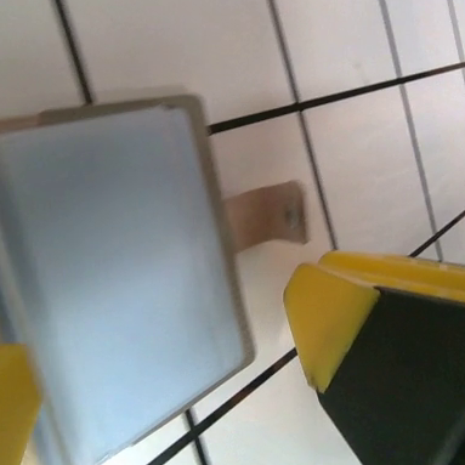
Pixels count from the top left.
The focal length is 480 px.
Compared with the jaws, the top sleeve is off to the left.
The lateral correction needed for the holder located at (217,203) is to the left.
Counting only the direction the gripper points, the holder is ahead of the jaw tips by nine centimetres.
